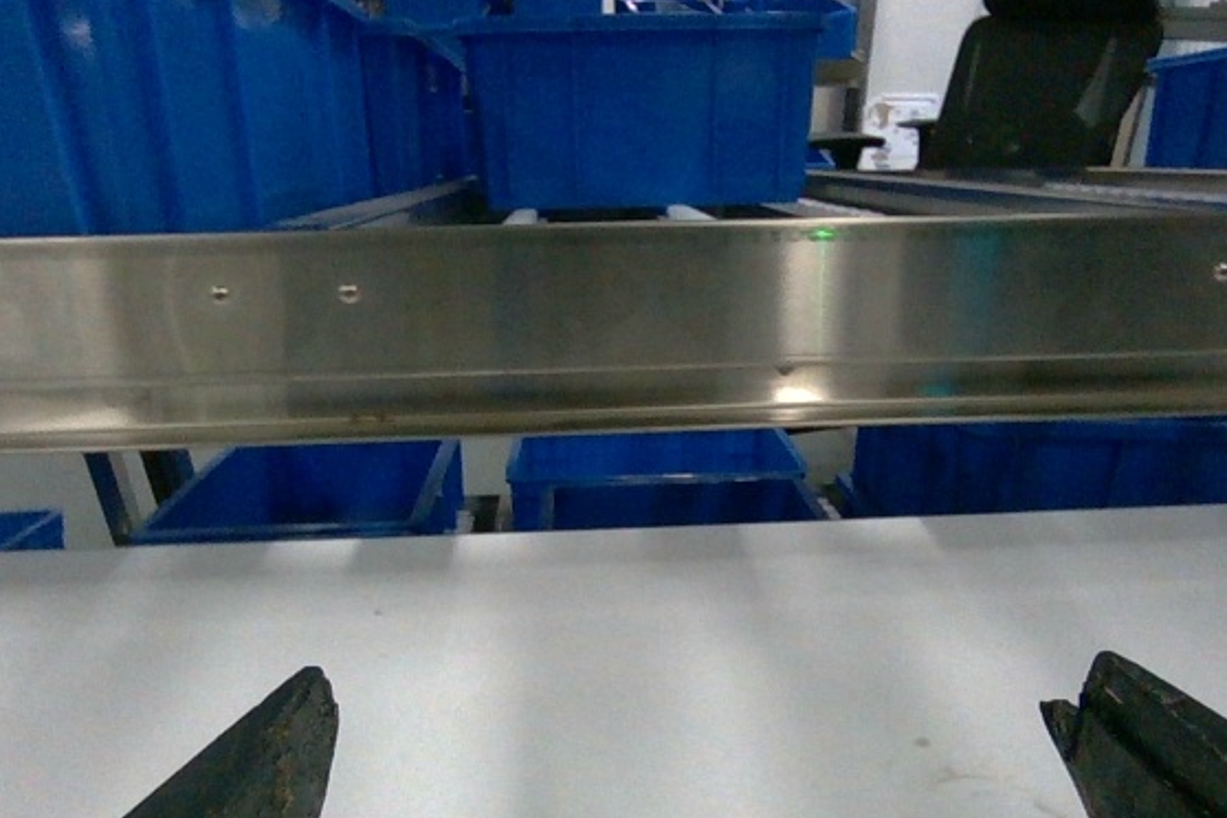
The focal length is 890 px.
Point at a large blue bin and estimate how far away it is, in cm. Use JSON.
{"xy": [691, 111], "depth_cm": 84.2}
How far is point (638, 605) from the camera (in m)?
0.454
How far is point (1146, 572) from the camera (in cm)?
48.1
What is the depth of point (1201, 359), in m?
0.449
